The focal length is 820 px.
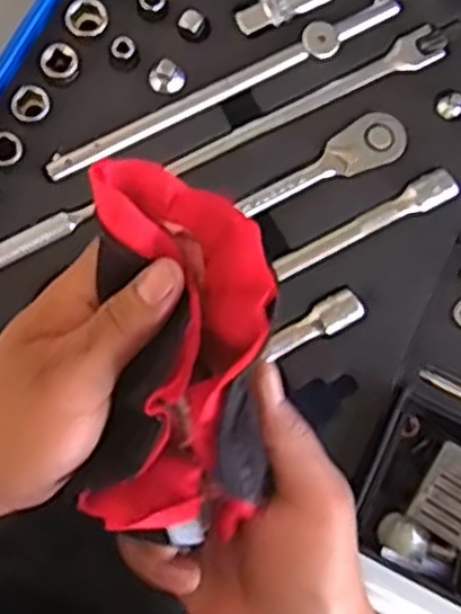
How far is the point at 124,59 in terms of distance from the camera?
49.8 centimetres

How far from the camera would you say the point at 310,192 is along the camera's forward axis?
0.501 metres

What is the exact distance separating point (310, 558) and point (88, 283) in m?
0.139

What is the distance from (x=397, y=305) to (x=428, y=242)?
0.044 metres

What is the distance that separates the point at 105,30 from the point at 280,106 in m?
0.120

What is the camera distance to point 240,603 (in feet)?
1.202

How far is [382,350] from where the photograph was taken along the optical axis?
0.486m

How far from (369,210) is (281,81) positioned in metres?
0.099

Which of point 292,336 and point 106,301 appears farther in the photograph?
point 292,336

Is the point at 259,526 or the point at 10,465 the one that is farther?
the point at 259,526

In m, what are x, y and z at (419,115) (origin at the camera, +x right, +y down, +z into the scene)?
(0.119, -0.121, 0.514)

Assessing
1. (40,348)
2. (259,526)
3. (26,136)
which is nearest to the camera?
(40,348)

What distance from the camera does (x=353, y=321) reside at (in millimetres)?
488

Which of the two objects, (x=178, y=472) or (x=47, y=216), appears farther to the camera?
(x=47, y=216)

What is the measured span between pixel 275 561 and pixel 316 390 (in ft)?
0.488

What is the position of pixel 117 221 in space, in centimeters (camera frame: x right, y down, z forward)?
(-4.3, -3.3, 31.3)

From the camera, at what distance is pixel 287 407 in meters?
0.346

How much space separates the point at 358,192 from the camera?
0.501 metres

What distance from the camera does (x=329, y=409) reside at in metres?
0.479

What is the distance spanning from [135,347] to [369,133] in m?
0.256

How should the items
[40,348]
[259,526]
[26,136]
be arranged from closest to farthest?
[40,348], [259,526], [26,136]

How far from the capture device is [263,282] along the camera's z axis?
1.014ft

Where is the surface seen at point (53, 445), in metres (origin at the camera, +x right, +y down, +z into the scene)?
(-0.066, 0.051, 0.312)
